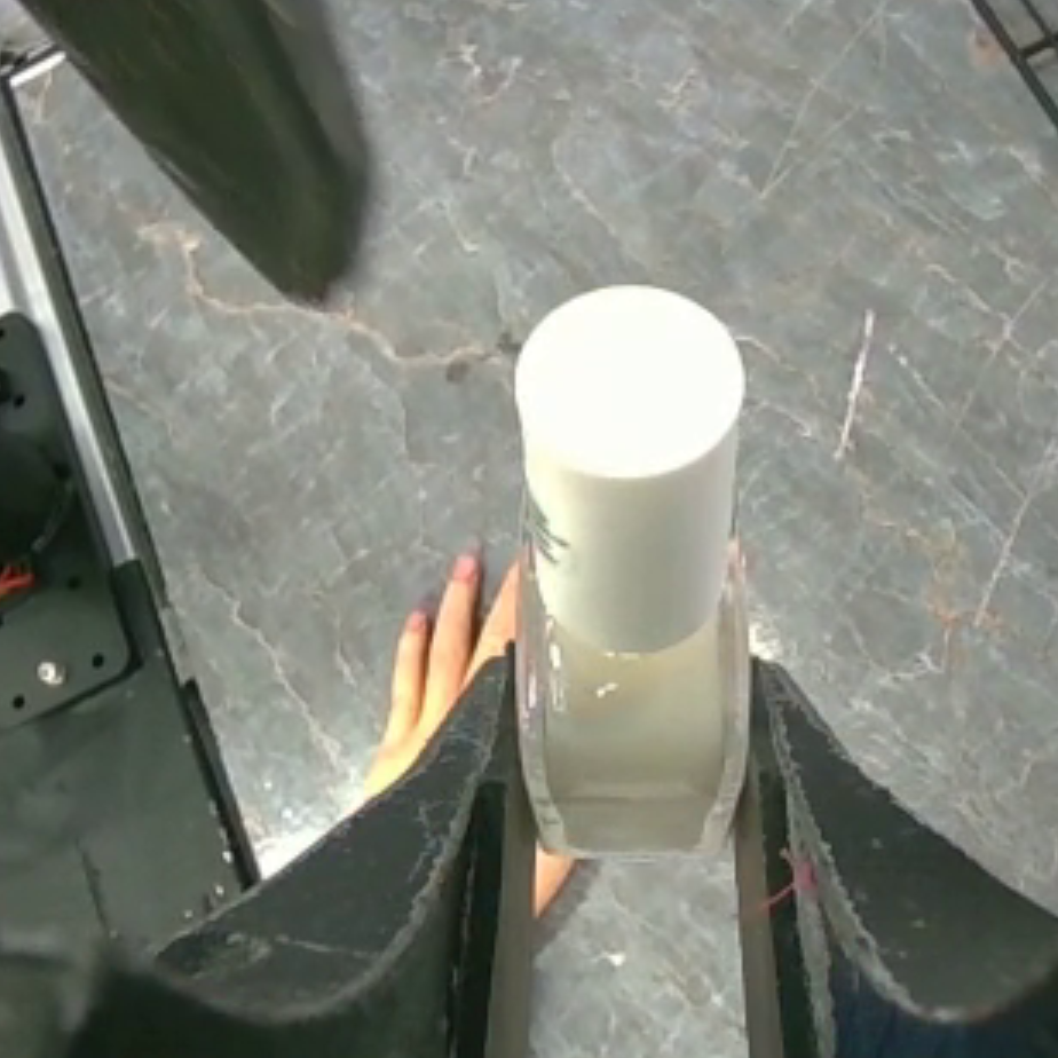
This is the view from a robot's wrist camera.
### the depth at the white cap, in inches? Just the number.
4

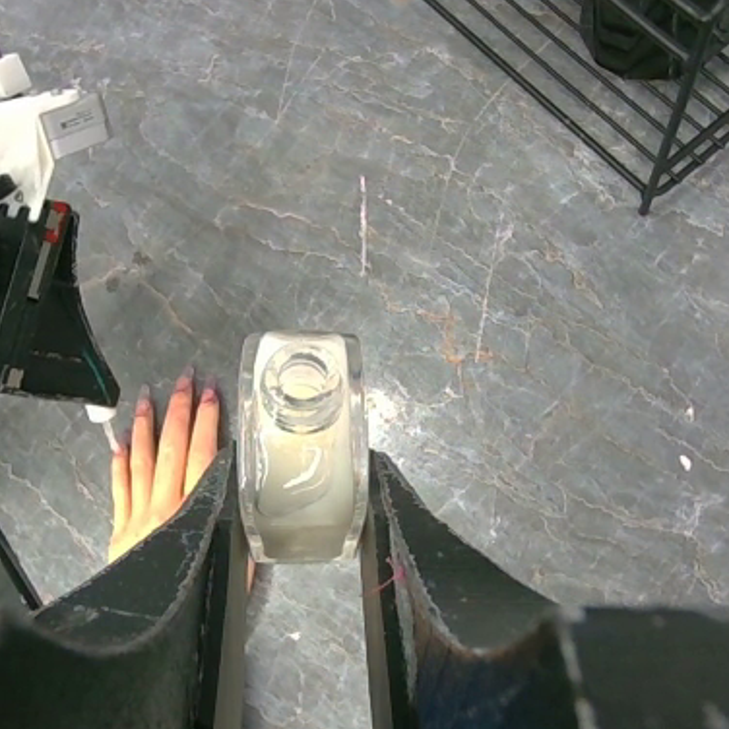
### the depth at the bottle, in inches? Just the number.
5

